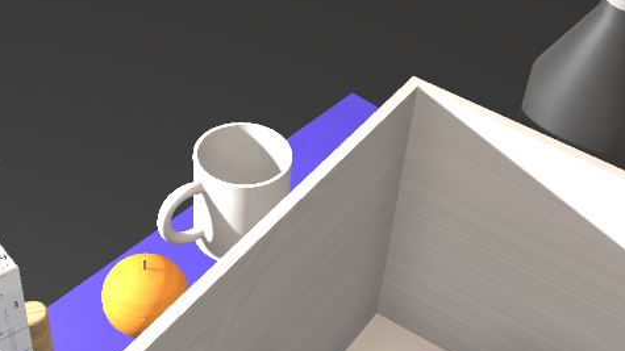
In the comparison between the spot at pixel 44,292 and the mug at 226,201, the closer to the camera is the mug at 226,201.
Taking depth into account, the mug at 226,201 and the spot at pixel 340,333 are 13.1 centimeters apart.
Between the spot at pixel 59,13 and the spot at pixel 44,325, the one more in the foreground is the spot at pixel 44,325.
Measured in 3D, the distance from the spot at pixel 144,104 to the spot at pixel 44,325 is 163.8 centimeters.
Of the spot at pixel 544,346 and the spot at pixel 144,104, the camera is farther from the spot at pixel 144,104.
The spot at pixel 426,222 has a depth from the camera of 68.6 centimeters.
